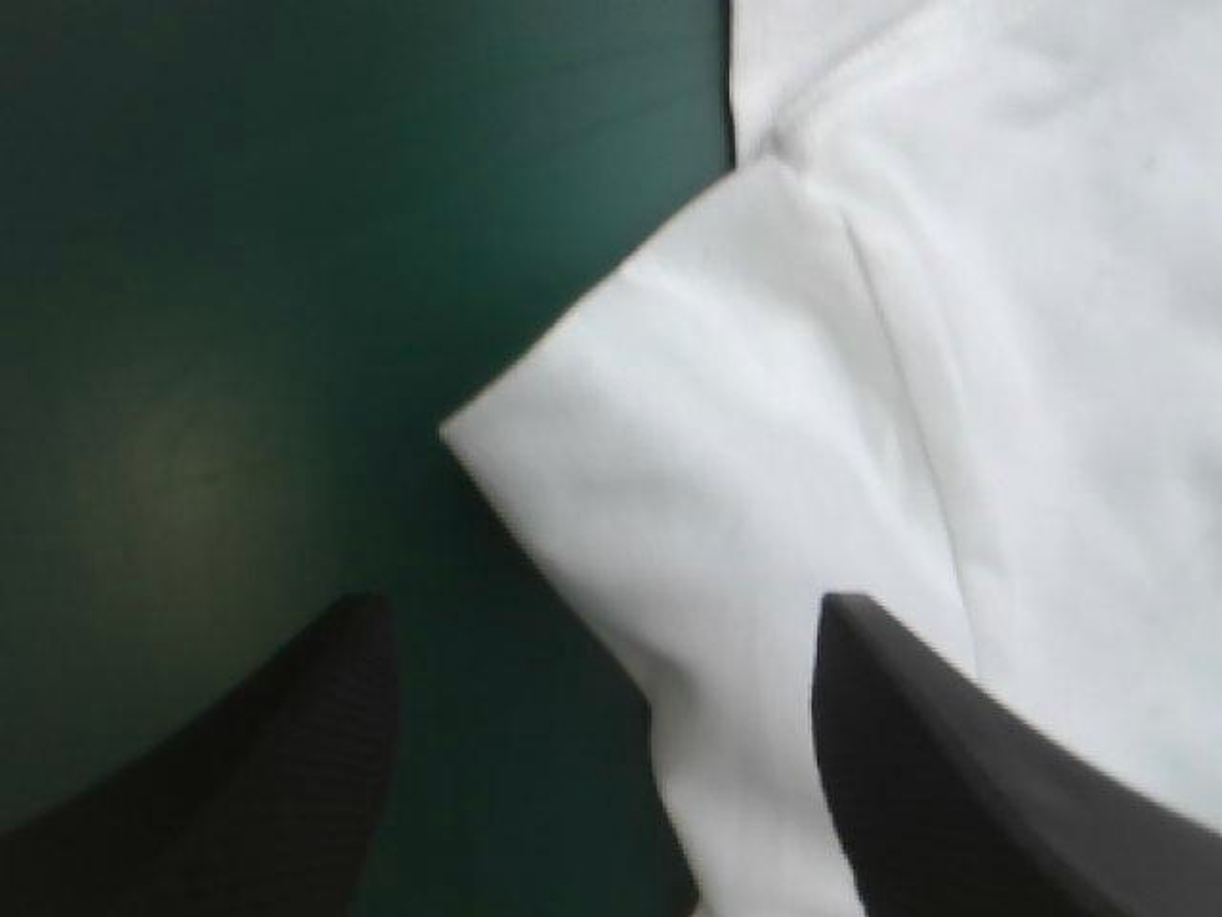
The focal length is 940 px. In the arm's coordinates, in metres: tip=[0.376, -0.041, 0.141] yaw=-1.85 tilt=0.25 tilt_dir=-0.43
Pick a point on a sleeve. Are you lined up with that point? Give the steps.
Sleeve: at (697, 453)
Where the gripper would land: (599, 545)
Gap right in the picture ≈ 0.018 m
Gap up in the picture ≈ 0.017 m
Picture right, in the arm's axes = (cos(yaw), sin(yaw)) = (cos(-1.85), sin(-1.85)) = (-0.276, -0.961)
Picture up, in the arm's axes = (-sin(yaw), cos(yaw)) = (0.961, -0.276)
Move = gap right × picture right + gap up × picture up = 0.018 × (-0.276, -0.961) + 0.017 × (0.961, -0.276) = (0.011, -0.022) m
Target = tip + move = (0.376, -0.041) + (0.011, -0.022) = (0.387, -0.063) m
Distance to move = √(0.011² + (-0.022)²) = 0.025 m
Lined up (within 0.02 m)? 0.025 ≥ 0.02, so no
